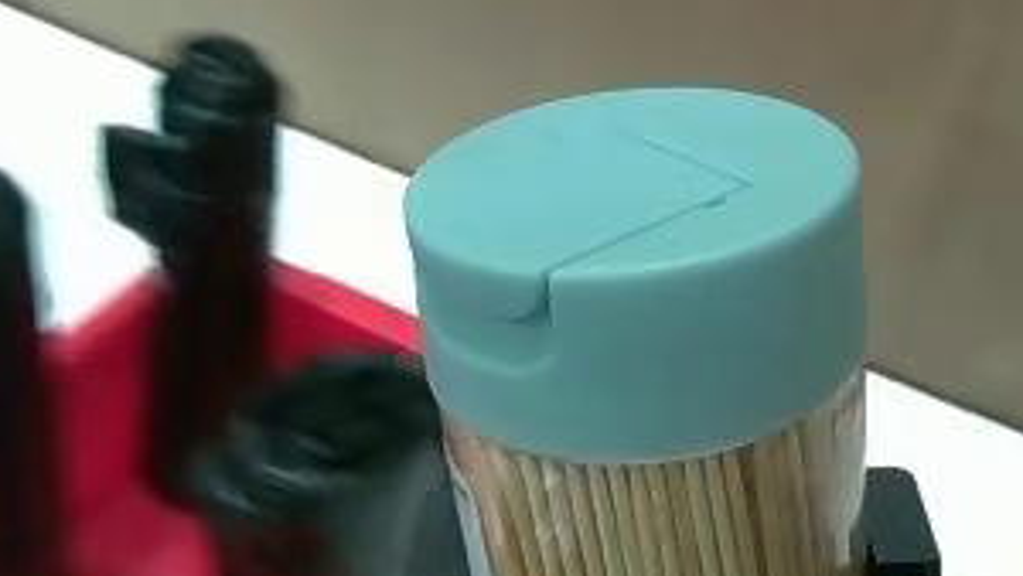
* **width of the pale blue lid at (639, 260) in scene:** 4.0cm
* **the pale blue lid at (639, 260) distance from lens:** 11.3cm
